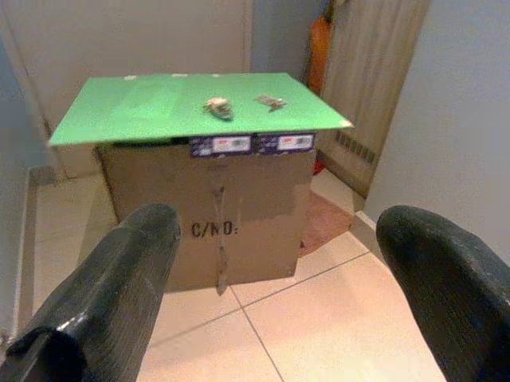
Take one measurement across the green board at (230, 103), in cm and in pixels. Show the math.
Real size: about 59.2 cm
Opposite edges: (68, 111), (320, 99)
Size in the image = sqrt((320 - 68)^2 + (111 - 99)^2) = 252 px
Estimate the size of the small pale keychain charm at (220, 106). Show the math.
Real size: about 6.3 cm
Opposite edges: (208, 101), (233, 113)
Size in the image = sqrt((233 - 208)^2 + (113 - 101)^2) = 28 px
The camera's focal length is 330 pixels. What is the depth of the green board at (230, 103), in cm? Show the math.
Distance from the camera = focal length * real size / size in the image = 330 * 59.2 / 252 = 77.5 cm
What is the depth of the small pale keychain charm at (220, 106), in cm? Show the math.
Distance from the camera = focal length * real size / size in the image = 330 * 6.3 / 28 = 74.2 cm
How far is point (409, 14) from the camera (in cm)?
101.7
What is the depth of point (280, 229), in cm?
90.6
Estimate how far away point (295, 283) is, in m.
1.016
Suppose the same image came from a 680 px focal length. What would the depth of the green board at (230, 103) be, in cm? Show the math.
Distance from the camera = focal length * real size / size in the image = 680 * 59.2 / 252 = 159.7 cm
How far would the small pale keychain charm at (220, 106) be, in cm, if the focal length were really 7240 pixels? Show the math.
Distance from the camera = focal length * real size / size in the image = 7240 * 6.3 / 28 = 1629.0 cm
